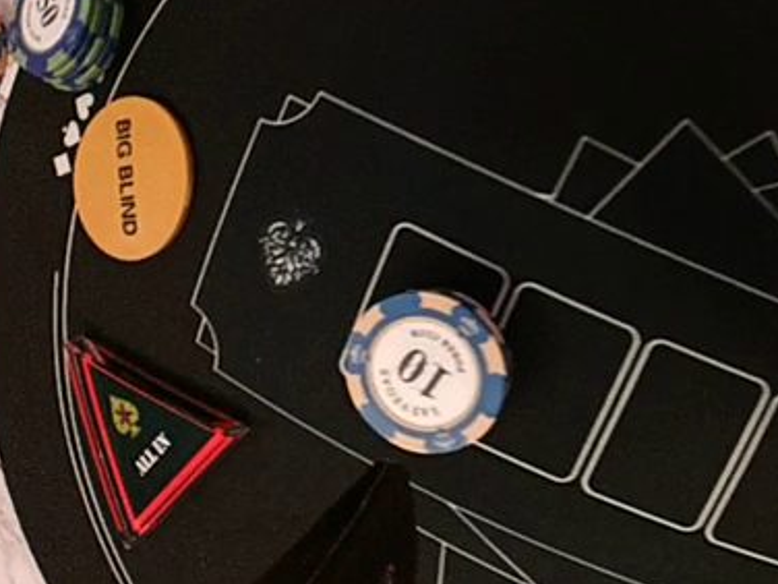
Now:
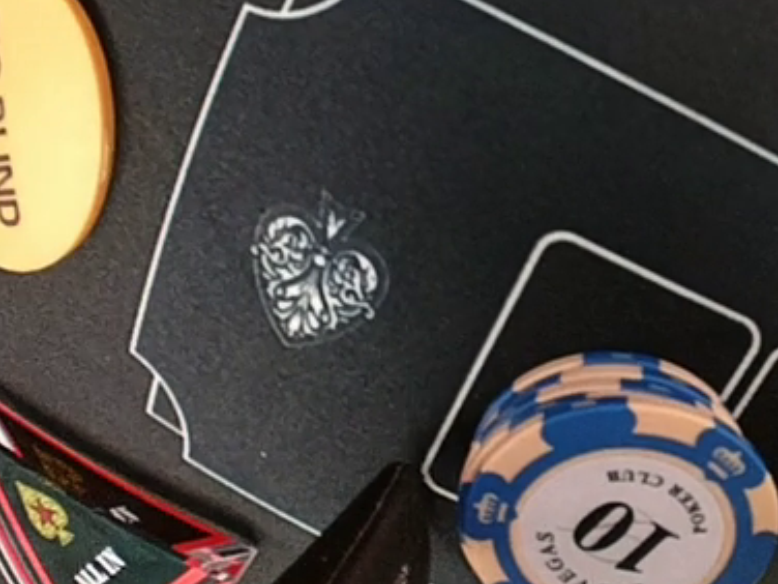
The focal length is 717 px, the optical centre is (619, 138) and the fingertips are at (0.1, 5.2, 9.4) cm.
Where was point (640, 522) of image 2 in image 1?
[430, 363]
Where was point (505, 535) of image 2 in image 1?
[365, 371]
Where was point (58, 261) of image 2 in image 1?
[155, 253]
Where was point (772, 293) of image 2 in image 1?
[513, 253]
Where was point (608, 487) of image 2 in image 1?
[412, 340]
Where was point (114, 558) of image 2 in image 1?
[164, 440]
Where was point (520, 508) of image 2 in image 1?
[371, 353]
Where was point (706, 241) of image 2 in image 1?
[475, 225]
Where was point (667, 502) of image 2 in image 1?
[442, 350]
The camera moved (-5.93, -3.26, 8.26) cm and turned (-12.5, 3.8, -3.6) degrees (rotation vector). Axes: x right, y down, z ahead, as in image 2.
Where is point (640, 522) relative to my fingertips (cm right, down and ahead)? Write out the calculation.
In image 1: (430, 363)
Lens distortion: large, but it has little effect on this depth
Without the rotation = (430, 363) rotated by (12.5, -3.8, 3.6) degrees = (378, 189)
Shift in y = 189 − 522 = -333 px
Pixels from centre = 189 − 138 = 51 px
Depth = (focal length × move down − pixels from centre × move ahead) ÷ shift = (717 × (-3.26) − 51 × 8.26) ÷ (-333) = (-2337.42 − 421.26) ÷ (-333) = -2758.68 ÷ (-333) = 8.3 cm
Right of the camera ≈ 0.3 cm
Down from the camera ≈ 4.9 cm
Offset = (right, down, depth) − fingertips = (0.3, 4.9, 8.3) − (0.1, 5.2, 9.4) = (0.2, -0.3, -1.1) cm
Would the fingertips close on that exact spot? yes
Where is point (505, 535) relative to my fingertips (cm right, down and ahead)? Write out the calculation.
In image 1: (365, 371)
Lens distortion: large, but it has little effect on this depth
Without the rotation = (365, 371) rotated by (12.5, -3.8, 3.6) degrees = (313, 194)
Shift in y = 194 − 535 = -341 px
Pixels from centre = 194 − 138 = 56 px
Depth = (focal length × move down − pixels from centre × move ahead) ÷ shift = (717 × (-3.26) − 56 × 8.26) ÷ (-341) = (-2337.42 − 462.56) ÷ (-341) = -2799.98 ÷ (-341) = 8.2 cm
Right of the camera ≈ -1.5 cm
Down from the camera ≈ 5.1 cm
Offset = (right, down, depth) − fingertips = (-1.5, 5.1, 8.2) − (0.1, 5.2, 9.4) = (-1.6, -0.1, -1.2) cm
Would the fingertips close on that exact spot? yes
